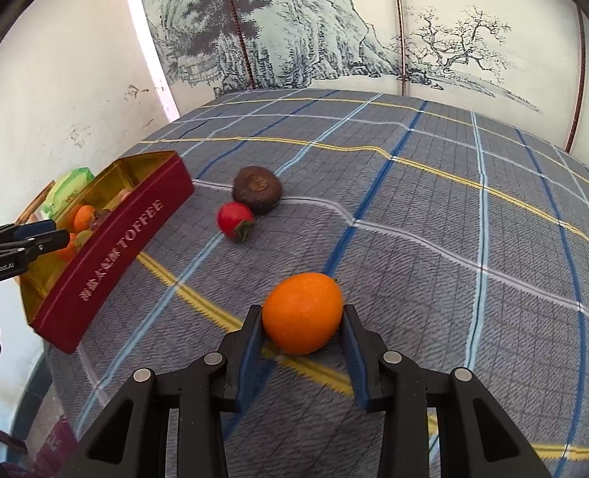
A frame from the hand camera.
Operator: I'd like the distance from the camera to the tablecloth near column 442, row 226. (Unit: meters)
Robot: About 0.165 m.
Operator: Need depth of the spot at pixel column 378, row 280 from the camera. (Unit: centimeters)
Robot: About 14.2 cm.
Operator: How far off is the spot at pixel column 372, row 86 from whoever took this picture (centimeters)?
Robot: About 55.3 cm.
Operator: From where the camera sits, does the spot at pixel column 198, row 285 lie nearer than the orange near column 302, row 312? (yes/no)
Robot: No.
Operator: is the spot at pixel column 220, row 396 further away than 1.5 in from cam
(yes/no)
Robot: Yes.
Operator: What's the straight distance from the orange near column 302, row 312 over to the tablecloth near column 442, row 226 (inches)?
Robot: About 5.4 in.
